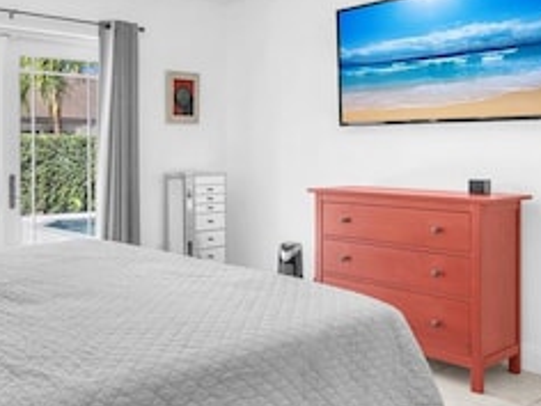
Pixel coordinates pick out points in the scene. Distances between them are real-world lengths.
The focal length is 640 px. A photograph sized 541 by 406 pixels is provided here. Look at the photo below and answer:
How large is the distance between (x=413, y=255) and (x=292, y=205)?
153cm

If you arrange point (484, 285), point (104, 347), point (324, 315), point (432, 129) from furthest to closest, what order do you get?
point (432, 129)
point (484, 285)
point (324, 315)
point (104, 347)

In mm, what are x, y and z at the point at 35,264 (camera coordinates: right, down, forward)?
(-1014, 267, 2661)

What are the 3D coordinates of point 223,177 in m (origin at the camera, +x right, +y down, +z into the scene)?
(-0.41, -0.22, 5.29)

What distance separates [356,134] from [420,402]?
261 cm

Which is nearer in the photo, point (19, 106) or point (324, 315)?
point (324, 315)

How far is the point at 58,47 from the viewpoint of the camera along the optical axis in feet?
14.3

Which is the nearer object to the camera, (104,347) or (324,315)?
(104,347)

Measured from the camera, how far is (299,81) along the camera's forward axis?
496 cm

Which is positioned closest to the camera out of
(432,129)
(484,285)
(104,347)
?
(104,347)

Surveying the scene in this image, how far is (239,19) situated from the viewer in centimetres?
533

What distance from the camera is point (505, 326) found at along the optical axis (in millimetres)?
3828

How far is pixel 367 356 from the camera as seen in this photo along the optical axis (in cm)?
215

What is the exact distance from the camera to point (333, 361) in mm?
2021

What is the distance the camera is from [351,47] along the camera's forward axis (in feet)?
14.5

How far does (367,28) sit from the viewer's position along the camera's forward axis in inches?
170

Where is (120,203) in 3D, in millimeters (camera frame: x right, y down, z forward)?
(-1106, -2, 4572)

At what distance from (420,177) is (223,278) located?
2.15 m

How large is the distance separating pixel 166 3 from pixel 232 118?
44.7 inches

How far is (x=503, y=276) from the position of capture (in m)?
3.80

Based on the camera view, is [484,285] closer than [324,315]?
No

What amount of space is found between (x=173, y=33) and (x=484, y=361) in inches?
125

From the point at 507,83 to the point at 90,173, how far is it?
284cm
